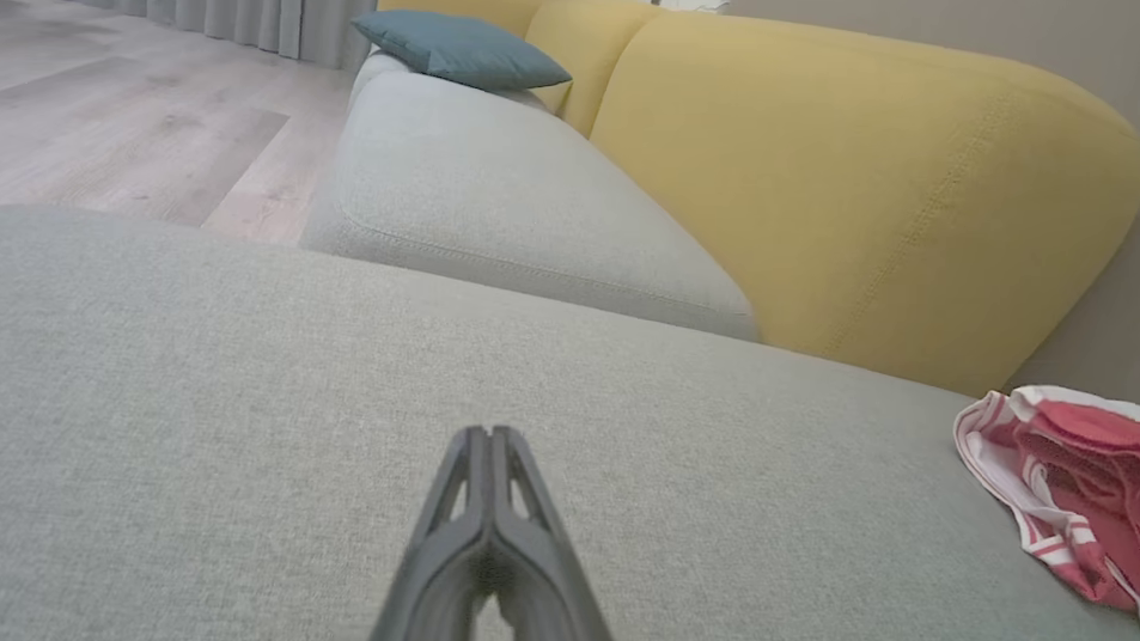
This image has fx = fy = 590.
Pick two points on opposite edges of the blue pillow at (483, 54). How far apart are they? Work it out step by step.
True size ≈ 65.9 cm
Endpoints: (353, 22), (570, 76)
Size in the image = √((570 − 353)² + (76 − 22)²) = 224 px
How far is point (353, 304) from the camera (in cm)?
37.1
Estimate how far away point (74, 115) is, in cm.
159.5
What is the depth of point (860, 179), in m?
0.68
